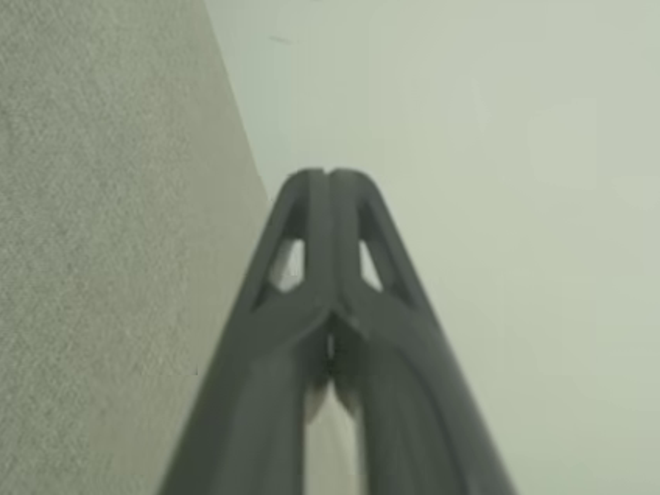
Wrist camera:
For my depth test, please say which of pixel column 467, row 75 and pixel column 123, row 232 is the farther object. Pixel column 467, row 75
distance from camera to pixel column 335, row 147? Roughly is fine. 0.71 m
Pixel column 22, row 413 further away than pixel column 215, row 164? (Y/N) N
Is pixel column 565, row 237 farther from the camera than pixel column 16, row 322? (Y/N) Y
